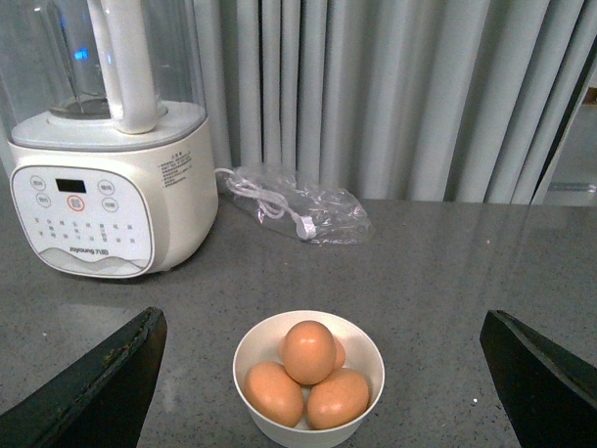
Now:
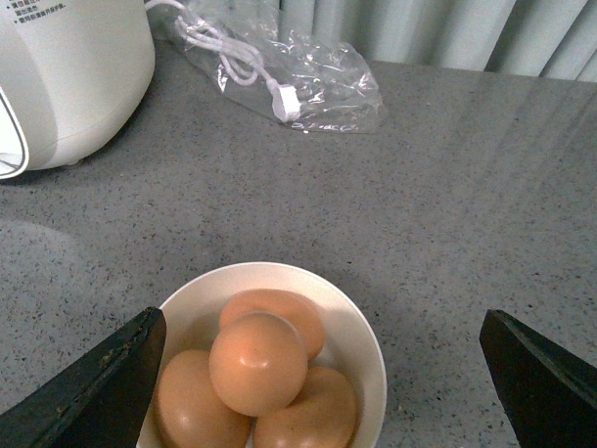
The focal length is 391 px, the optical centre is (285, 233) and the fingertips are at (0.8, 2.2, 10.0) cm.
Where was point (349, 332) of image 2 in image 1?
[361, 349]
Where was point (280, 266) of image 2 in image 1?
[315, 313]
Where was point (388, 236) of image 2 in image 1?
[382, 305]
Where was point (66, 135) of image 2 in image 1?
[172, 249]
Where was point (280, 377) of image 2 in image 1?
[322, 351]
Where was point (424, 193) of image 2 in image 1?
[405, 278]
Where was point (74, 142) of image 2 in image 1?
[175, 253]
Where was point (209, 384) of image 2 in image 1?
[279, 372]
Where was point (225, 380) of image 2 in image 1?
[291, 356]
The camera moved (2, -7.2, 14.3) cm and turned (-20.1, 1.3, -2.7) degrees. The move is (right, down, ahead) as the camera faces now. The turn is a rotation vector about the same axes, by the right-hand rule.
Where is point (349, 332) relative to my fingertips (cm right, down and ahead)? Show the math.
Match in image 1: (361, 349)
Lens distortion: small
Corrected for the turn = (361, 349) rotated by (20.1, -1.3, 2.7) degrees = (347, 212)
Parallax in y = 212 - 332 = -120 px
Pixels from centre = 212 - 233 = -21 px
Depth = (focal length * move down - pixels from centre * move ahead) / parallax = (391 * (-7.2) - (-21) * 14.3) / (-120) = (-2815.2 - (-300.3)) / (-120) = -2514.9 / (-120) = 21.0 cm
Right of the camera = (x - centre x) * depth / focal length = (349 - 285) * 21.0 / 391 = 3.4 cm
Down from the camera = (y - centre y) * depth / focal length = (332 - 233) * 21.0 / 391 = 5.3 cm
From the fingertips = (right, down, depth) - fingertips = (3.4, 5.3, 21.0) - (0.8, 2.2, 10.0) = (2.6, 3.1, 11.0) cm
Would the fingertips close on that exact spot? no
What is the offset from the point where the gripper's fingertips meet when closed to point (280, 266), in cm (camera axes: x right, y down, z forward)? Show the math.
Match in image 1: (315, 313)
Lens distortion: small
Corrected for the turn = (315, 313) rotated by (20.1, -1.3, 2.7) degrees = (305, 175)
Parallax in y = 175 - 266 = -91 px
Pixels from centre = 175 - 233 = -58 px
Depth = (focal length * move down - pixels from centre * move ahead) / parallax = (391 * (-7.2) - (-58) * 14.3) / (-91) = (-2815.2 - (-829.4)) / (-91) = -1985.8 / (-91) = 21.8 cm
Right of the camera = (x - centre x) * depth / focal length = (280 - 285) * 21.8 / 391 = -0.3 cm
Down from the camera = (y - centre y) * depth / focal length = (266 - 233) * 21.8 / 391 = 1.8 cm
From the fingertips = (right, down, depth) - fingertips = (-0.3, 1.8, 21.8) - (0.8, 2.2, 10.0) = (-1.1, -0.4, 11.8) cm
Would the fingertips close on that exact spot? no
